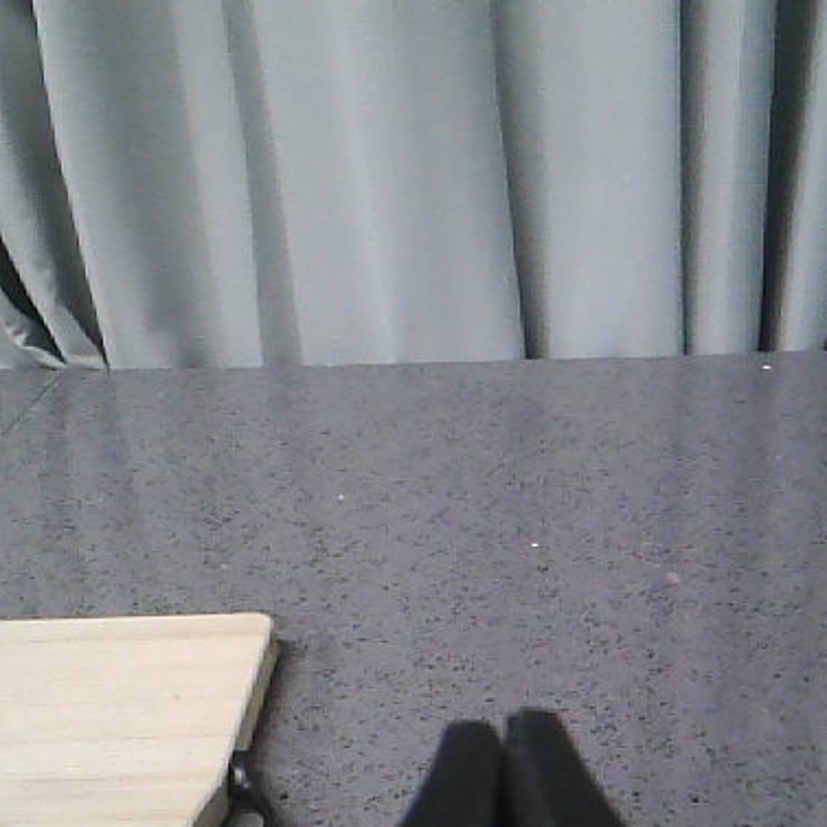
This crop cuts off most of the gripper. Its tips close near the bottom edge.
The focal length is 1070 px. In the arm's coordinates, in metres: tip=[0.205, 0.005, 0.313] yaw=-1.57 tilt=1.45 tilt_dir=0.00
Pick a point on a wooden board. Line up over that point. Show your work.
Wooden board: at (36, 762)
Spot straight below the gripper: below the picture
Offset right in the picture ≈ -0.179 m
Offset up in the picture ≈ 0.215 m
Picture right, in the arm's axes = (cos(yaw), sin(yaw)) = (cos(-1.57), sin(-1.57)) = (0.001, -1.000)
Picture up, in the arm's axes = (-sin(yaw), cos(yaw)) = (1.000, 0.001)
Move = offset right × picture right + offset up × picture up = -0.179 × (0.001, -1.000) + 0.215 × (1.000, 0.001) = (0.215, 0.179) m
New position = tip + move = (0.205, 0.005) + (0.215, 0.179) = (0.420, 0.184) m
Distance to move = √(0.215² + 0.179²) = 0.280 m
Lined up already (within 0.02 m)? 0.280 ≥ 0.02, so no
